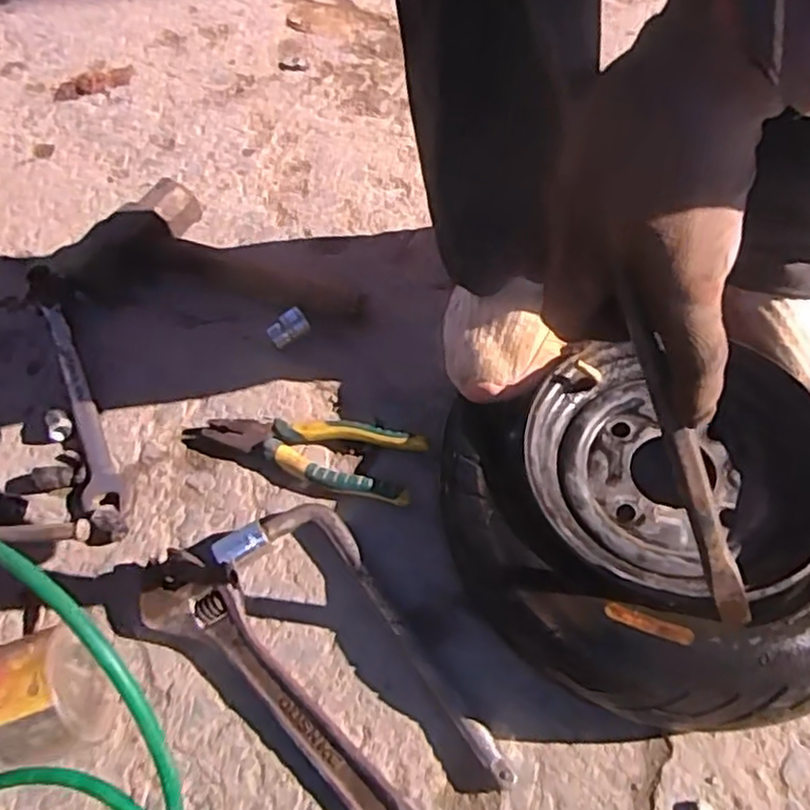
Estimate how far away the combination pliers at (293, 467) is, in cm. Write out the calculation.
Edge pixels: (194, 427), (421, 454)
Actual size parallel to the image plane ≈ 19.4 cm
Apparent size = √((421 - 194)² + (454 - 427)²) = 229 px
Focal length ≈ 710 px
Depth = focal length × actual size / apparent size = 710 × 19.4 / 229 = 60.1 cm
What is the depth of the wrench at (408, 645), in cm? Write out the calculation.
Edge pixels: (217, 541), (514, 780)
Actual size parallel to the image plane ≈ 27.8 cm
Apparent size = √((514 - 217)² + (780 - 541)²) = 381 px
Depth = focal length × actual size / apparent size = 710 × 27.8 / 381 = 51.8 cm
